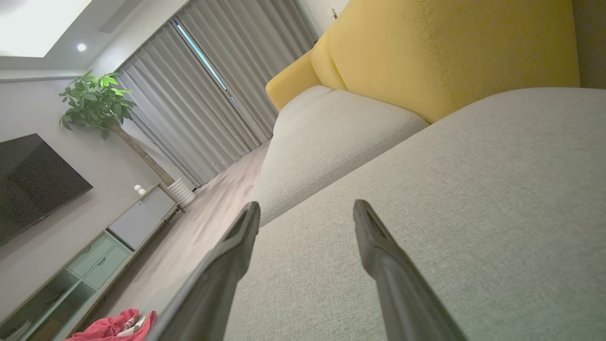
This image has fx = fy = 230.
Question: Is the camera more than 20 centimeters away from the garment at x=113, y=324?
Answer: yes

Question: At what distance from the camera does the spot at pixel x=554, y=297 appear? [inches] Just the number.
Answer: 5.6

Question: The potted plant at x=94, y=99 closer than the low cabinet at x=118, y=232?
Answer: no

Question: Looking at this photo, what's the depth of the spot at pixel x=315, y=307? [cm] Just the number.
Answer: 23.4

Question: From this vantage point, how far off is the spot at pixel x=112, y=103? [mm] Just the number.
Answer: 2748

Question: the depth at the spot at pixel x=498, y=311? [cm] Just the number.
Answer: 15.4

